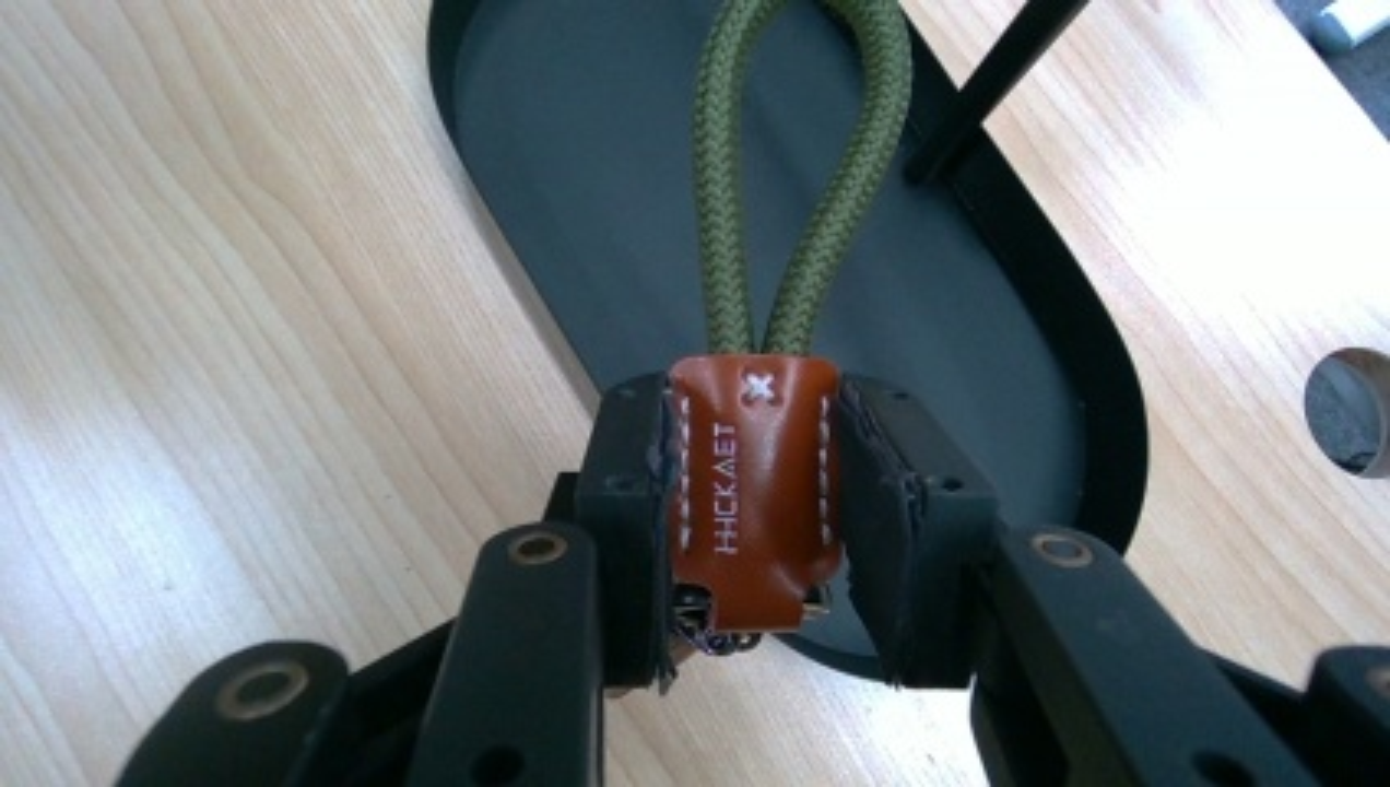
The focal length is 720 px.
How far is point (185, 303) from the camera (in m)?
0.24
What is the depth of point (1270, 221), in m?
0.27
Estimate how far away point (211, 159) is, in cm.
24.4
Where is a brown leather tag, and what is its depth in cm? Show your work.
Position in the image: (755, 496)
Edges: (755, 355), (755, 631)
Size in the image = 631 - 355 = 276 px
Real size ~ 3.6 cm
Distance = focal length * real size / size in the image = 720 * 3.6 / 276 = 9.4 cm
